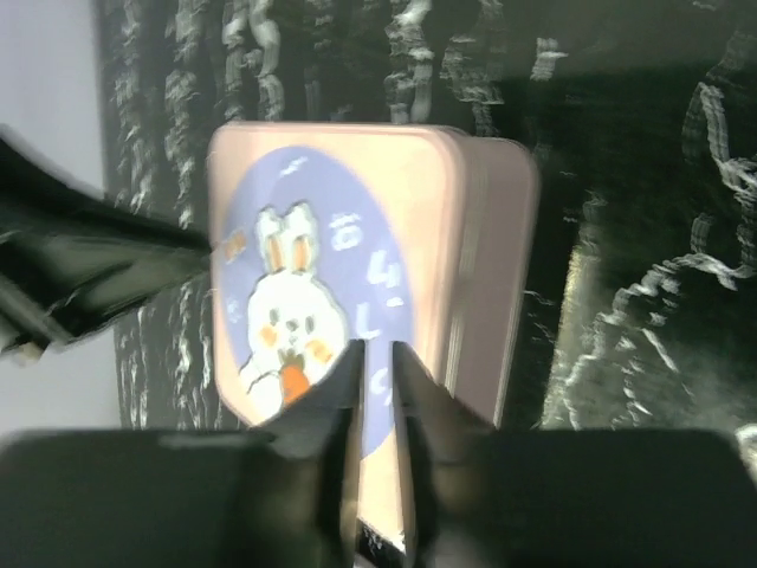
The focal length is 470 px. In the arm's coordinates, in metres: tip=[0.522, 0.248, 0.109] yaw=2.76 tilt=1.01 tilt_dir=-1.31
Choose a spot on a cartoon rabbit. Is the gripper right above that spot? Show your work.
Cartoon rabbit: pixel (298, 331)
Where the gripper would land: (455, 329)
Gap right in the picture ≈ -0.089 m
Gap up in the picture ≈ -0.012 m
Picture right, in the arm's axes = (cos(yaw), sin(yaw)) = (cos(2.76), sin(2.76)) = (-0.928, 0.372)
Picture up, in the arm's axes = (-sin(yaw), cos(yaw)) = (-0.372, -0.928)
Move = gap right × picture right + gap up × picture up = -0.089 × (-0.928, 0.372) + (-0.012) × (-0.372, -0.928) = (0.087, -0.022) m
New position = tip + move = (0.522, 0.248) + (0.087, -0.022) = (0.609, 0.226) m
Distance to move = √(0.087² + (-0.022)²) = 0.090 m
Lined up (within 0.02 m)? 0.090 ≥ 0.02, so no
